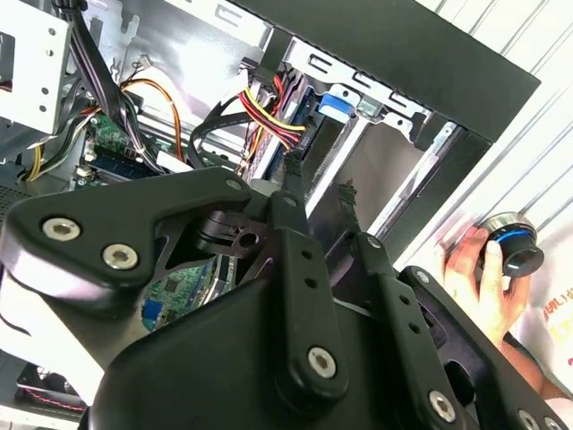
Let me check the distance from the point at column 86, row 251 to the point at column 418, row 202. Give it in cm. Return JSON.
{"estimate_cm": 18.4}
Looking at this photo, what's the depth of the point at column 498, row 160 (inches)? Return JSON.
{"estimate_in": 15.3}
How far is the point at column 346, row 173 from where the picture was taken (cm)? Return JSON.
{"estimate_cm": 36.3}
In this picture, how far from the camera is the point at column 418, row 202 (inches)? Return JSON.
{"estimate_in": 8.2}
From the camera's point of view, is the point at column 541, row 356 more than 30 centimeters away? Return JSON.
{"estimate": true}
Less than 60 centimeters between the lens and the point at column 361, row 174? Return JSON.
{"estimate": true}
